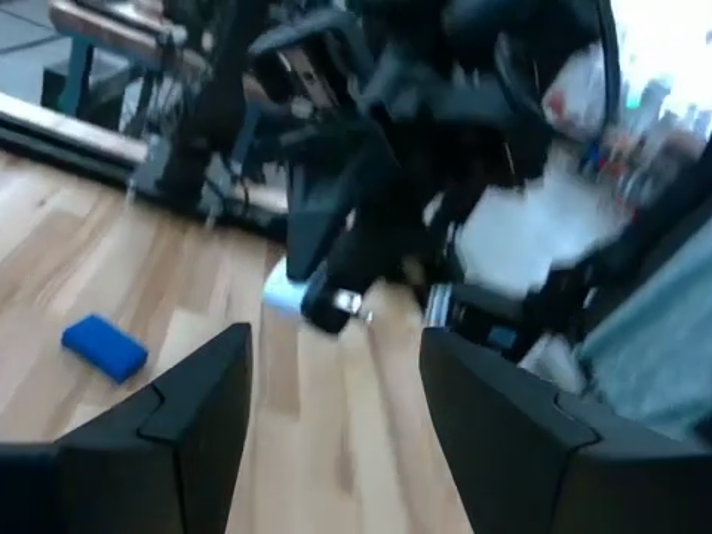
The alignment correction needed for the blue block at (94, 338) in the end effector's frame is 17.0 cm left and 12.6 cm down.
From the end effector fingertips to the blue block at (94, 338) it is 32.3 cm.
